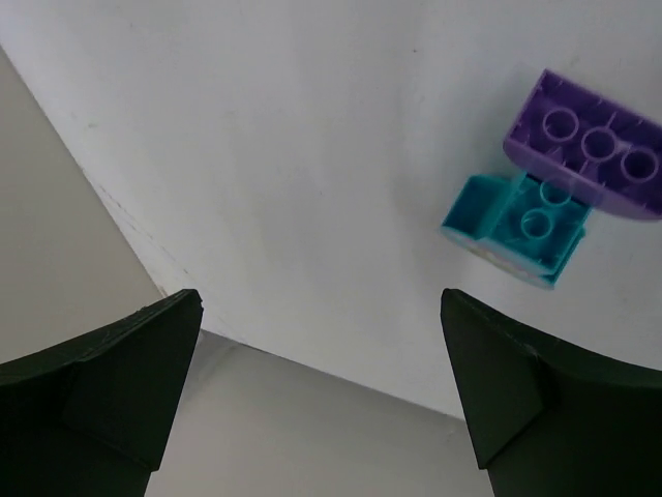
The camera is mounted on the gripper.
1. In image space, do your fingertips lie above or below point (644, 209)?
below
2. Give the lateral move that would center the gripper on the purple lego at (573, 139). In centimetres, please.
right: 9.7 centimetres
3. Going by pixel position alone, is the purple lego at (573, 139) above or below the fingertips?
above
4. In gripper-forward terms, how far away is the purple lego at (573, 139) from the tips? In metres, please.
approx. 0.048 metres
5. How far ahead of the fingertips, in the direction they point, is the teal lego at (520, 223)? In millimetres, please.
approx. 36 millimetres
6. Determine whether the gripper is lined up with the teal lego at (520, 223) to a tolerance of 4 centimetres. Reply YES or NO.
NO
